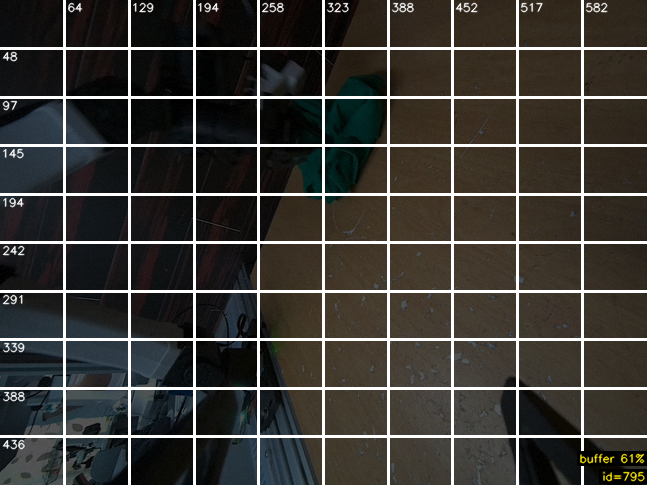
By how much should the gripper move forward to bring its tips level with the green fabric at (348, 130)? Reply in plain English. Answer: That'd be 359 mm.
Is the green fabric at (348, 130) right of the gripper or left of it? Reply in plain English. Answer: Going by the photo, left.
